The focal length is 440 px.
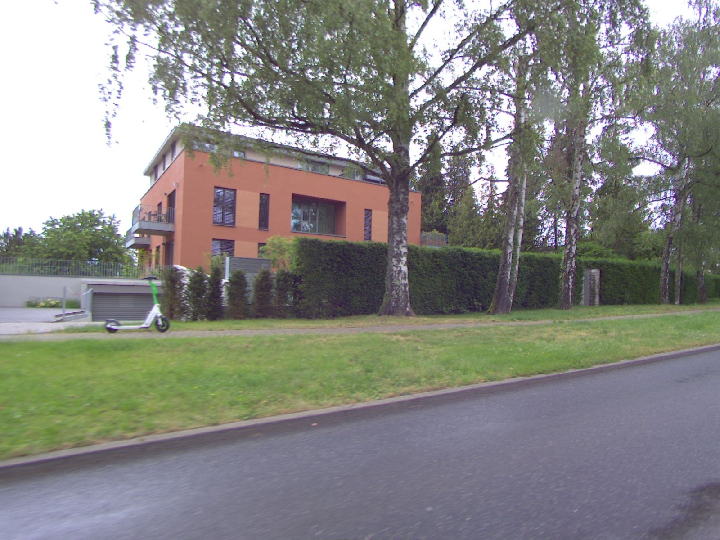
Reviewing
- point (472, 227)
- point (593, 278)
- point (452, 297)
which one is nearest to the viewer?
point (452, 297)

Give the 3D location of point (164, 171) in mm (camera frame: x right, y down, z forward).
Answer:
(-13034, -6264, 29055)

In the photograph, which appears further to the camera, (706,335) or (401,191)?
(401,191)

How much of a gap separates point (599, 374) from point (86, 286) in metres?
19.1

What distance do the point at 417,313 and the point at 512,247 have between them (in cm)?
535

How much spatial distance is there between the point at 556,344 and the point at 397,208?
7.14m

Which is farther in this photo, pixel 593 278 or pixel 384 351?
pixel 593 278

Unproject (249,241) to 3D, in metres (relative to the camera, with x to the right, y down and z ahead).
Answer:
(-6.82, -1.69, 27.02)

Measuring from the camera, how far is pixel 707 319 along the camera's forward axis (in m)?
13.9

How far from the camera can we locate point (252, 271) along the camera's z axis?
17221 mm

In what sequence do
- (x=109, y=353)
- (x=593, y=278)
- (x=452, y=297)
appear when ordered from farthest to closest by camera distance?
1. (x=593, y=278)
2. (x=452, y=297)
3. (x=109, y=353)

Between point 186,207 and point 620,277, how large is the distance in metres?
25.9

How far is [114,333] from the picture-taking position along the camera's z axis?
317 inches

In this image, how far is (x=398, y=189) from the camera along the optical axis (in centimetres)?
1410

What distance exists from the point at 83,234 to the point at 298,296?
122ft

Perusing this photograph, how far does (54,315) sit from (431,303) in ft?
44.5

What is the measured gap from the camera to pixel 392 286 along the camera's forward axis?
14103 millimetres

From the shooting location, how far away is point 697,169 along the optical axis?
24.3 m

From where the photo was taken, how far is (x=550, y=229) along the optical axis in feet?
113

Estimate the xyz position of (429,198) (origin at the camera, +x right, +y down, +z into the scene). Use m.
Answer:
(7.09, -7.02, 45.66)

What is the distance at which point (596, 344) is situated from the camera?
339 inches

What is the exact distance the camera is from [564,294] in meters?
20.0

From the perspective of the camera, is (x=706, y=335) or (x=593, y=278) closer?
(x=706, y=335)
